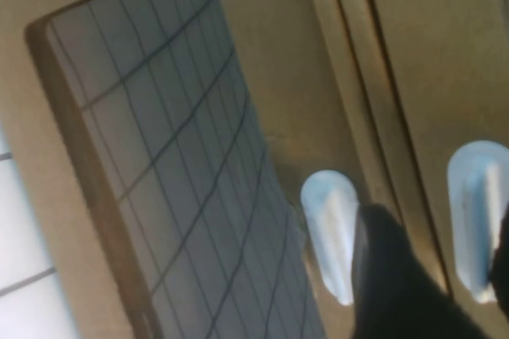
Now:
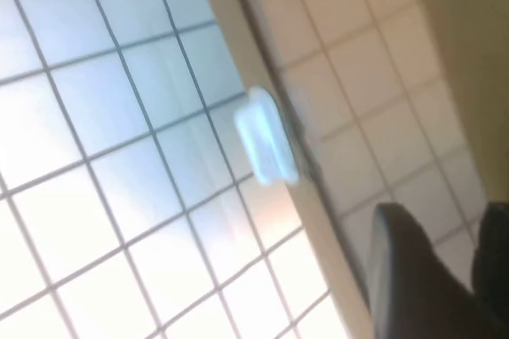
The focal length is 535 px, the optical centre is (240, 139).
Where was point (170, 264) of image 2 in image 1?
out of view
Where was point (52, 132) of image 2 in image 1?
out of view
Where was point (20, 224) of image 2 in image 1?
out of view
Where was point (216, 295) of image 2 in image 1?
out of view
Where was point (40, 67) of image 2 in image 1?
out of view
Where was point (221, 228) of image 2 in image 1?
out of view
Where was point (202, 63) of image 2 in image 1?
out of view
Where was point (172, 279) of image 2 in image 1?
out of view
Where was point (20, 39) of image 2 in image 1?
out of view
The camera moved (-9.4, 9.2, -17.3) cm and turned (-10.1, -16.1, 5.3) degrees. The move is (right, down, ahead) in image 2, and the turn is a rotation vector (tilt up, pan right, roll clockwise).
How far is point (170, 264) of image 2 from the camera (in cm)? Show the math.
In image 1: out of view, so can't triangulate
Depth ≈ 28.9 cm
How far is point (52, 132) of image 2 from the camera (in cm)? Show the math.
In image 1: out of view, so can't triangulate
Depth ≈ 26.1 cm
